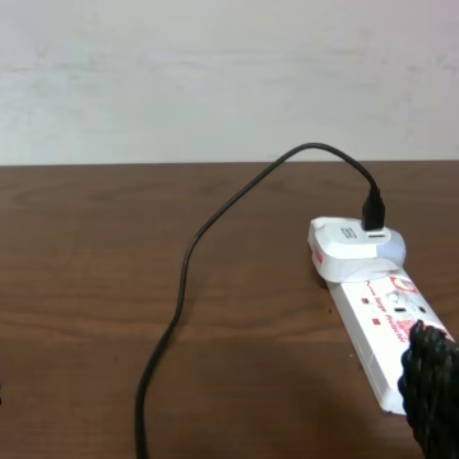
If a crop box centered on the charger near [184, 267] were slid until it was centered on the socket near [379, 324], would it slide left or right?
Right.
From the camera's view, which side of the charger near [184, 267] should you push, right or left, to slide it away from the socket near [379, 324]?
Right.
